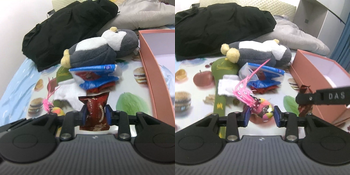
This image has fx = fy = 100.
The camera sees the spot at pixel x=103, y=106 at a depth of 0.135m.
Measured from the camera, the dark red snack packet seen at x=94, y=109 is 0.133m away.
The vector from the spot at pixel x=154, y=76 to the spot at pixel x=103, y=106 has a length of 0.152m.
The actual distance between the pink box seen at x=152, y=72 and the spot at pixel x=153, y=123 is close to 0.191m.
